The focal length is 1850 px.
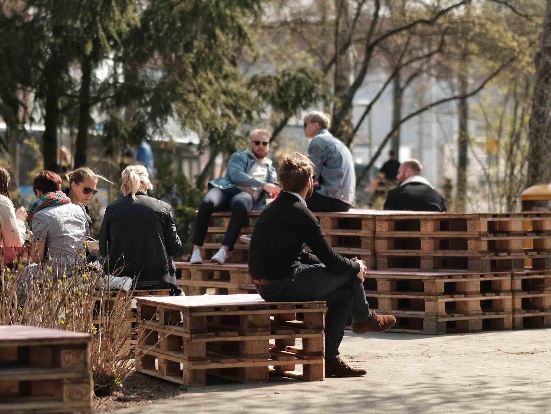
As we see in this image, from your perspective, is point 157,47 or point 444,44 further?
point 444,44

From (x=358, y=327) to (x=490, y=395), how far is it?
2415 mm

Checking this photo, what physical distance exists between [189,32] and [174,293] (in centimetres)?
1556

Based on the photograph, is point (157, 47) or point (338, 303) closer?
point (338, 303)

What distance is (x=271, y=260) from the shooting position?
1381 cm

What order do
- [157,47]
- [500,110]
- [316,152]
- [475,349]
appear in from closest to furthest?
[475,349]
[316,152]
[157,47]
[500,110]

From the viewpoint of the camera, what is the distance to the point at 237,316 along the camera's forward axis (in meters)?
14.6

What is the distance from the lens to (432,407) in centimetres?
1175

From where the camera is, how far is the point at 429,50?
51168mm

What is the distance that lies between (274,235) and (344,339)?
5.29 m

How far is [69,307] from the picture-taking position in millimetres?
12815

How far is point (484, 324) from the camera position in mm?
20586

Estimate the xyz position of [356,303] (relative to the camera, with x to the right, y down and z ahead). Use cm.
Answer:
(63, 76, 1450)

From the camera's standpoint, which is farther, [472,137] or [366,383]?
[472,137]

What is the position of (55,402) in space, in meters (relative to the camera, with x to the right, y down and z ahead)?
(-1.20, 1.06, 10.09)

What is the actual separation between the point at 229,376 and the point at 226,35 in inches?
763

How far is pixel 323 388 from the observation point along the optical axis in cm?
1311

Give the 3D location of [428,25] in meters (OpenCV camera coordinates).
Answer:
(3.66, -4.33, 44.19)

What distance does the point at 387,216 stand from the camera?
2017 cm

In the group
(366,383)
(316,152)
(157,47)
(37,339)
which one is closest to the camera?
(37,339)

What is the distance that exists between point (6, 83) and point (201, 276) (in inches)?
348

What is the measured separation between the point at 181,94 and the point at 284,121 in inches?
287

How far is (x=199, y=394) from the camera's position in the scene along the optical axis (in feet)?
41.5
